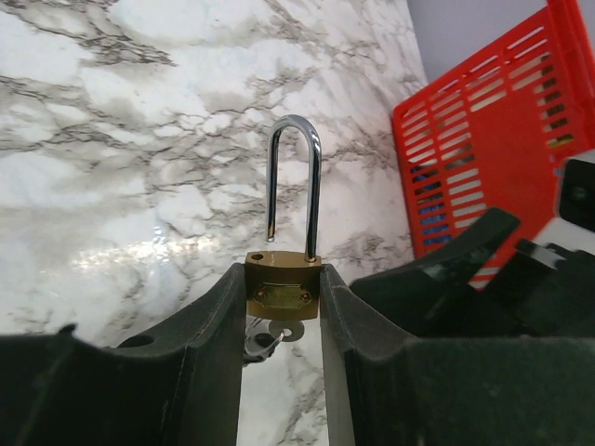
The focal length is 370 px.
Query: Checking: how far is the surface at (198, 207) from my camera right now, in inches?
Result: 11.1
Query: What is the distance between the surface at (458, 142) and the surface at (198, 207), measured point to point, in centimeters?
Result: 34.8
